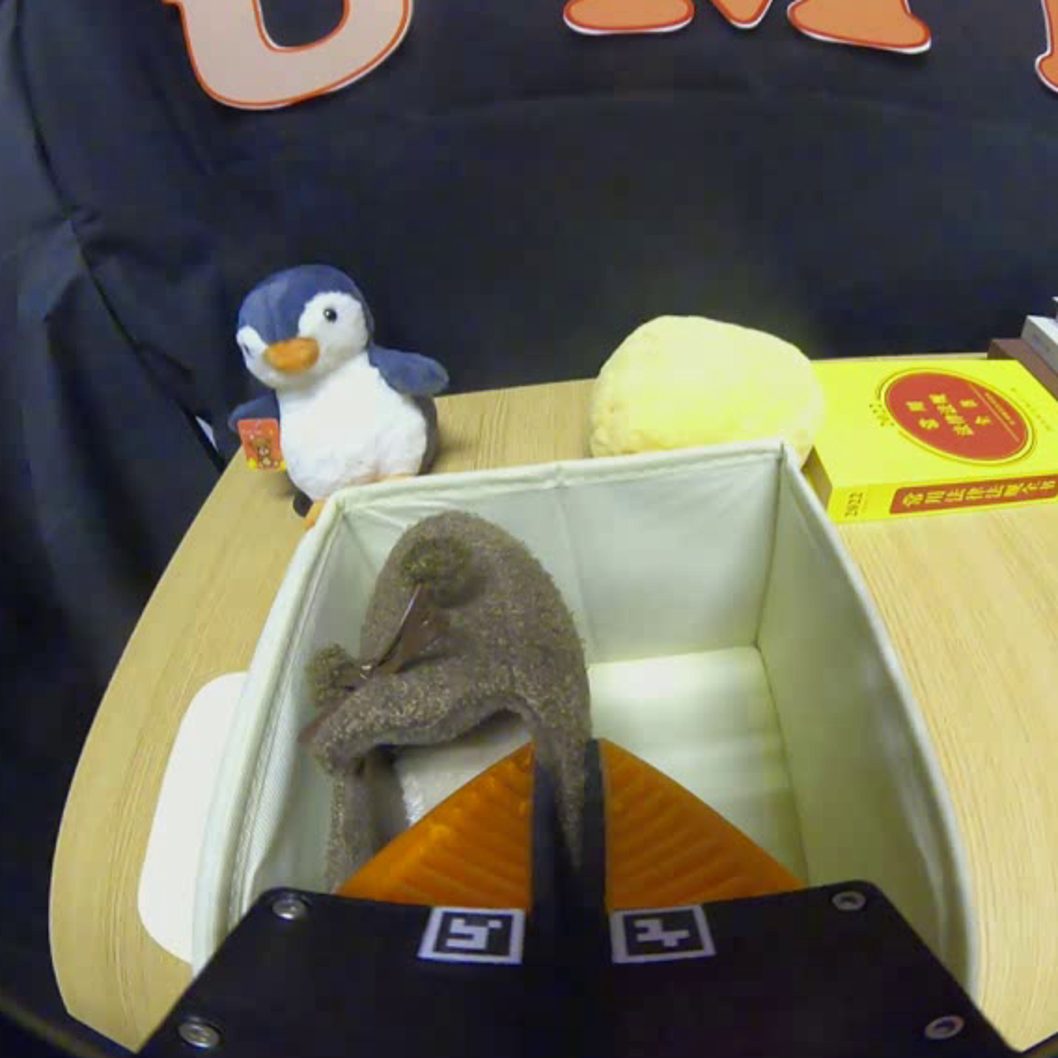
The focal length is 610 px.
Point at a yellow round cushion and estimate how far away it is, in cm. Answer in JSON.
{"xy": [704, 385], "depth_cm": 35.6}
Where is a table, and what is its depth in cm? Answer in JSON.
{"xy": [1042, 775], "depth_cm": 22.1}
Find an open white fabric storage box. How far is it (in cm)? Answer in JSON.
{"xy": [853, 624], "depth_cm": 17.0}
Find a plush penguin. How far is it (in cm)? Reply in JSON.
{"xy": [334, 385], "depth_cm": 40.8}
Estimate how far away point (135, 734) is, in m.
0.306
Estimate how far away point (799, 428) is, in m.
0.371
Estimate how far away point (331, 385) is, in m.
0.407
